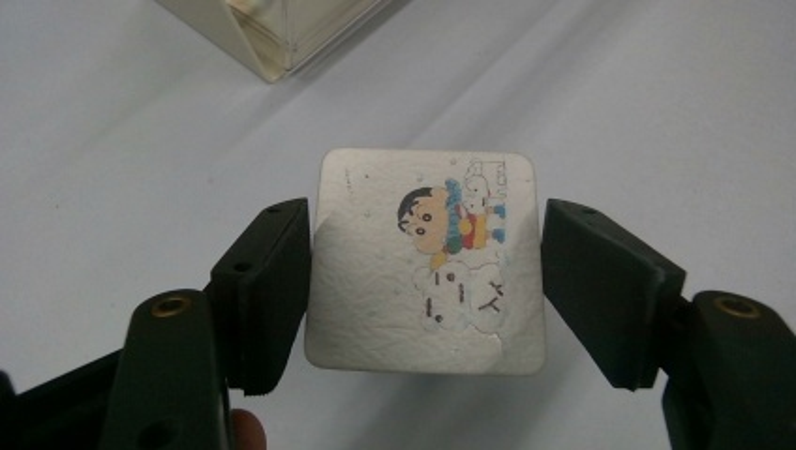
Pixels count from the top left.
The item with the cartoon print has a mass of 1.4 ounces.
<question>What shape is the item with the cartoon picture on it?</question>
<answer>Square with rounded corners</answer>
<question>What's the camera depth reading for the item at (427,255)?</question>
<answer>3.6 inches</answer>
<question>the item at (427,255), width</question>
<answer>2.0 inches</answer>
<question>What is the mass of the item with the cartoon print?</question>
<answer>1.4 ounces</answer>
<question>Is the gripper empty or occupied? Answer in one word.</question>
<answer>Occupied</answer>
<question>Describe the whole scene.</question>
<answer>Two dark gripper jaws reach in from the left and right, with a pale item printed with cartoon characters between them. Below is a plain, light-coloured surface, and part of a cream and clear container shows at the top. A fingertip is visible near the bottom left.</answer>
